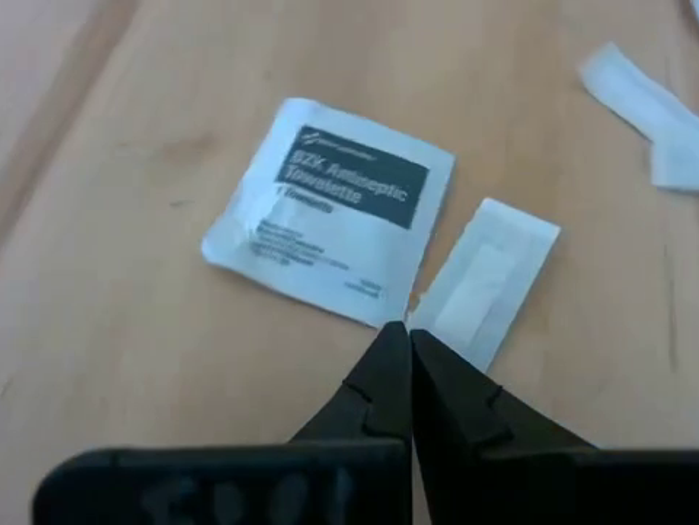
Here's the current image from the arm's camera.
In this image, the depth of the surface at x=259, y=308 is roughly 124 mm.
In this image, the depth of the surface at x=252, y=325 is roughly 124 mm.
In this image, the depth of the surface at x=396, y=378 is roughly 79 mm.
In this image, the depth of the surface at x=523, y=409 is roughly 68 mm.
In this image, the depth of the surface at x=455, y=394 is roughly 73 mm.
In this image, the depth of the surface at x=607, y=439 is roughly 119 mm.
